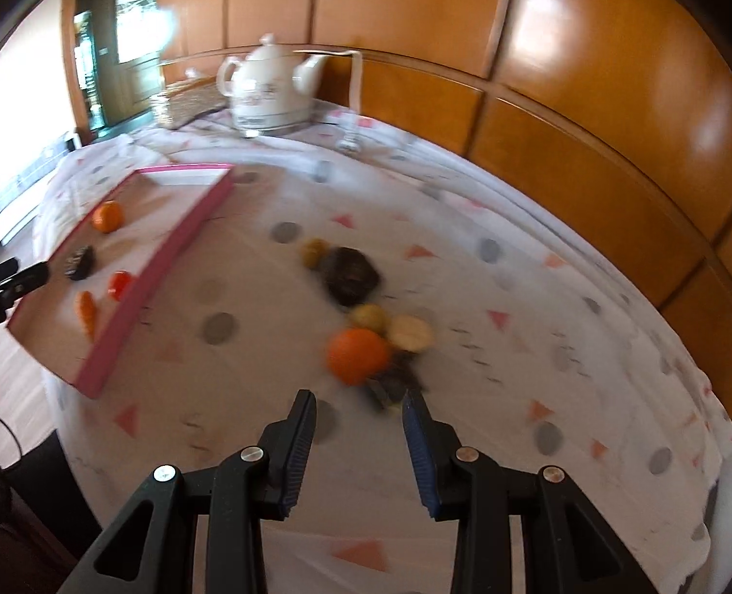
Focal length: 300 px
In this image, the depth of the dark fruit located at column 350, row 275 is roughly 0.24m.
Comparing point column 535, row 215 with the pale slice located at column 410, row 332, the object at greater depth is point column 535, row 215.
In camera coordinates, point column 170, row 326 has a depth of 0.21m.
Point column 565, row 423 sits 0.20m from the camera.
Measured from the camera, point column 529, row 382 is 0.22m away.
The depth at point column 444, row 306 is 0.26m.
